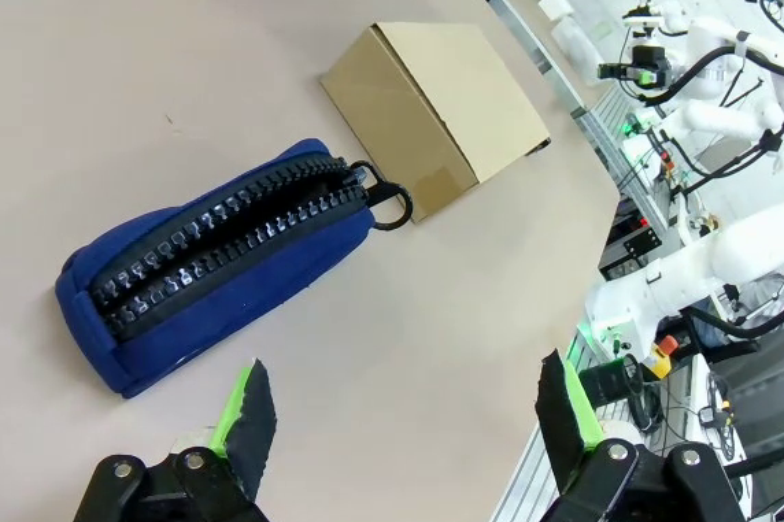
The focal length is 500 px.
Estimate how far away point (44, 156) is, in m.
0.278
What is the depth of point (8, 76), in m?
0.279
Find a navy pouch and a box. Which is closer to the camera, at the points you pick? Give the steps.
Navy pouch: at (176, 278), depth ≈ 22.6 cm
Box: at (425, 93), depth ≈ 44.1 cm
Depths: 22.6 < 44.1
Answer: navy pouch
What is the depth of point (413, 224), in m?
0.494
